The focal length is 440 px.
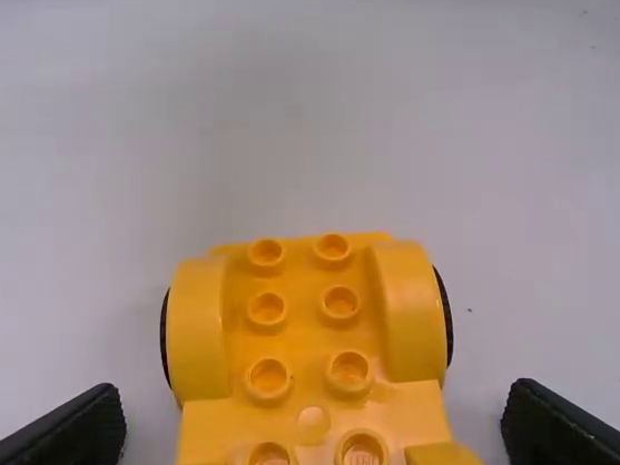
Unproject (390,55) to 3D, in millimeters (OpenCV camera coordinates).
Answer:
(41, -92, 228)

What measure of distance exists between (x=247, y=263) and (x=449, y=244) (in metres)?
0.068

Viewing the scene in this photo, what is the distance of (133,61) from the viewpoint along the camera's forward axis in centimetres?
23.7

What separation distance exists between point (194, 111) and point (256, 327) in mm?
135

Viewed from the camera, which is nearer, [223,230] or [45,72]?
[223,230]

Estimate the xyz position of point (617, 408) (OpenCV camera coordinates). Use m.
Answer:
(0.073, 0.042, 0.101)

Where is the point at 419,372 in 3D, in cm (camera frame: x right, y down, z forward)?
(2.2, 2.8, 8.6)

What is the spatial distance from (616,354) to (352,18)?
0.745 ft

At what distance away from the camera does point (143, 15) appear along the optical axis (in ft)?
0.923

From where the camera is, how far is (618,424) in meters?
0.098

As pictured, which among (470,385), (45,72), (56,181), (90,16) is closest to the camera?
(470,385)

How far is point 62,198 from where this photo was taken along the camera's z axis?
162mm

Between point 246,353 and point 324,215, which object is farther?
point 324,215

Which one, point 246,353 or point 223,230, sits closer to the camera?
point 246,353

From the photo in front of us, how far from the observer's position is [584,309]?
0.119 meters

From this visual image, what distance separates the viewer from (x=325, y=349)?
9.3 centimetres

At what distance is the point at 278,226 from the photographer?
0.482 ft

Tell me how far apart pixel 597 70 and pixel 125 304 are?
231 millimetres

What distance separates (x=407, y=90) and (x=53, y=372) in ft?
0.581

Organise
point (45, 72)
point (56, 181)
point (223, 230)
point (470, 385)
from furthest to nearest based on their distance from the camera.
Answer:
point (45, 72) → point (56, 181) → point (223, 230) → point (470, 385)

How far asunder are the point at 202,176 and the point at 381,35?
143 millimetres

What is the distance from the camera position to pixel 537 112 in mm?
187

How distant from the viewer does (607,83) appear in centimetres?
20.0
